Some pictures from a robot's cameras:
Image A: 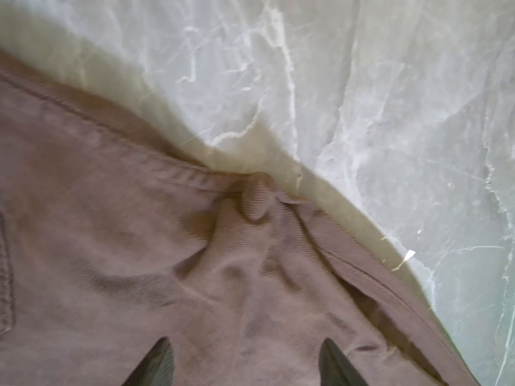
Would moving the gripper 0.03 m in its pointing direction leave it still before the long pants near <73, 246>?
yep
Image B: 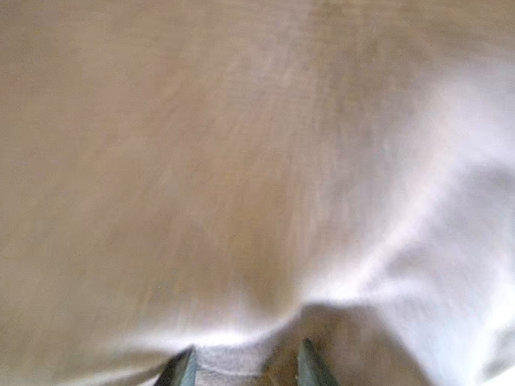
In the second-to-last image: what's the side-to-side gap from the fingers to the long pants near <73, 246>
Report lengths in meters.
left 0.09 m
